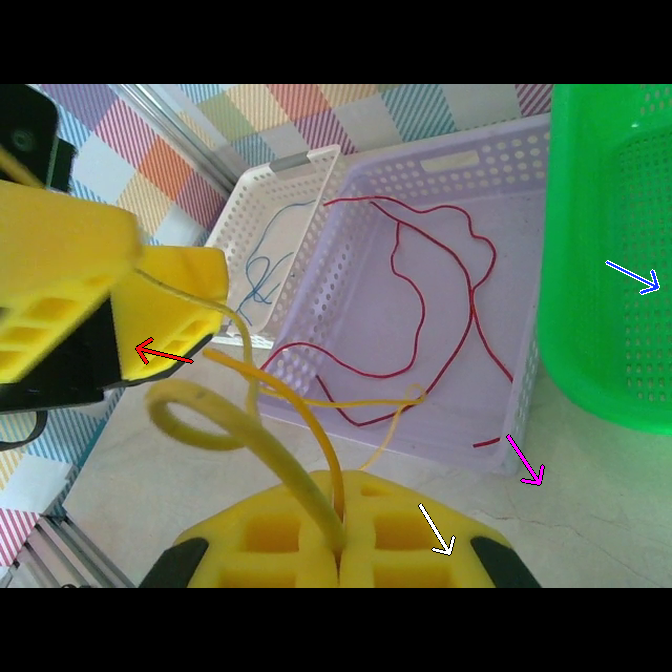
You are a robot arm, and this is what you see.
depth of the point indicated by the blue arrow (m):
0.339
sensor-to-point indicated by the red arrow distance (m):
0.163
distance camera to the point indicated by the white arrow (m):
0.060
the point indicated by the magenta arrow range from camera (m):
0.326
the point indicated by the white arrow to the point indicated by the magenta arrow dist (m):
0.316
